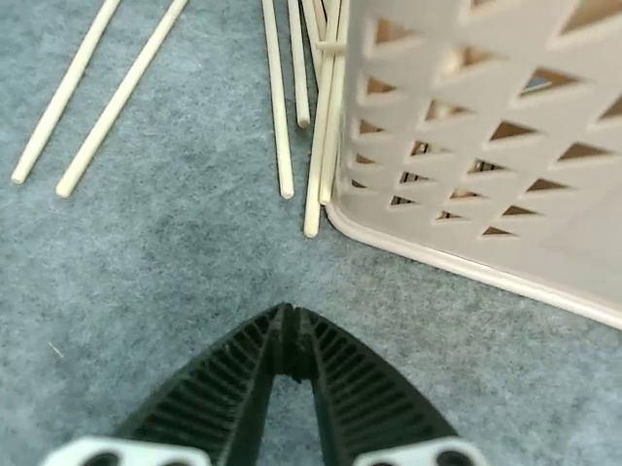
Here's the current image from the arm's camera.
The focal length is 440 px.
<question>More than 200 mm between the camera and point <461, 325>?
A: No
B: Yes</question>
<answer>A</answer>
<question>how far away is the latticed wall at <486, 146> from the camera in this shot
A: 107 mm
B: 72 mm
C: 159 mm</question>
<answer>A</answer>
<question>Tell me: point <479, 193> or the fan at <281, 107>, which is nearer the camera?
A: the fan at <281, 107>
B: point <479, 193></question>
<answer>B</answer>
<question>Find the depth of point <181, 128>.
A: 124 mm
B: 199 mm
C: 317 mm</question>
<answer>B</answer>
<question>Camera distance of point <291, 359>?
A: 118 mm
B: 245 mm</question>
<answer>A</answer>
<question>How far does point <336, 235> lie from the point of view of this shot?
A: 177 mm
B: 344 mm
C: 668 mm</question>
<answer>A</answer>
<question>Tell me how far it is between the latticed wall at <486, 146> and the fan at <281, 107>.
A: 118 mm
B: 25 mm
C: 54 mm
D: 11 mm</question>
<answer>A</answer>
